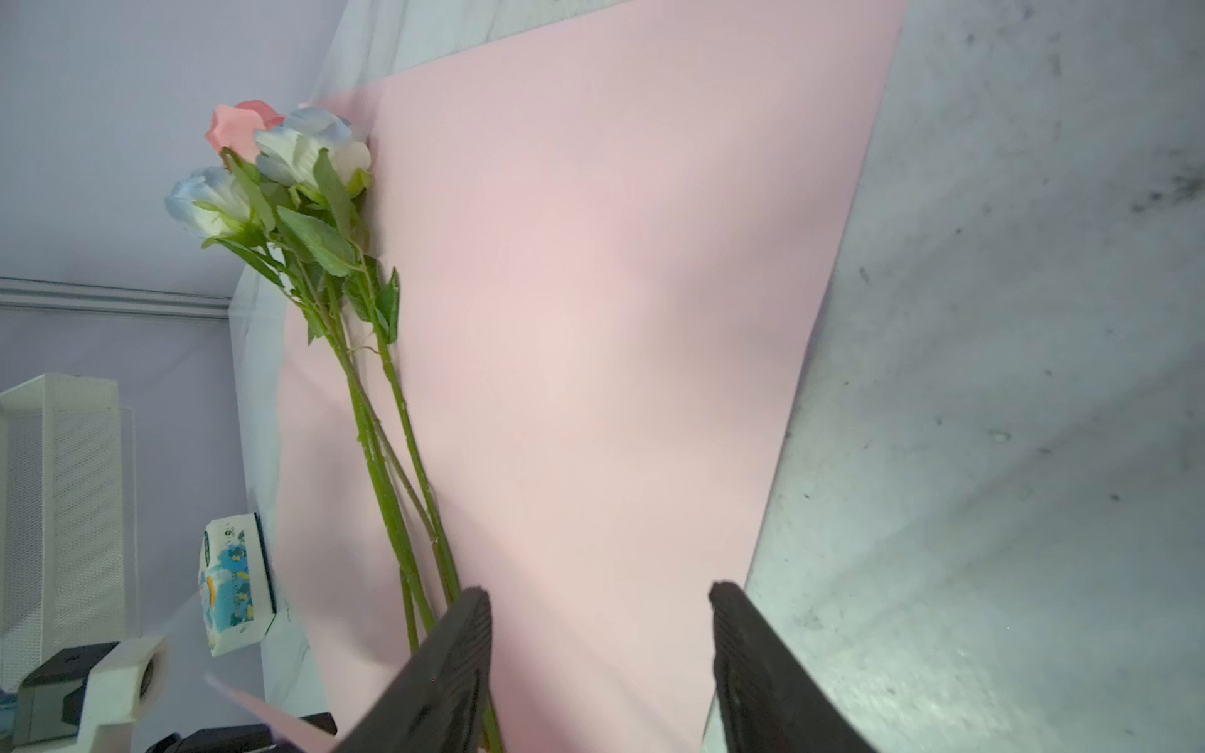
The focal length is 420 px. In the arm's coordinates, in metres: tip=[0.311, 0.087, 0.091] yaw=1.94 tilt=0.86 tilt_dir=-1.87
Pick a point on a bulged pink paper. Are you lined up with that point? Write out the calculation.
Bulged pink paper: at (617, 168)
Going straight down, the gripper lands at: (732, 522)
Error right in the image ≈ -0.048 m
Error up in the image ≈ 0.131 m
Image right, in the arm's axes = (cos(yaw), sin(yaw)) = (cos(1.94), sin(1.94)) = (-0.361, 0.933)
Image up, in the arm's axes = (-sin(yaw), cos(yaw)) = (-0.933, -0.361)
Move = error right * image right + error up * image up = -0.048 * (-0.361, 0.933) + 0.131 * (-0.933, -0.361) = (-0.105, -0.092) m
Goal = tip + move = (0.311, 0.087) + (-0.105, -0.092) = (0.206, -0.005) m
Length of the move = sqrt((-0.105)^2 + (-0.092)^2) = 0.140 m
Lined up (within 0.02 m)? 0.140 >= 0.02, so no
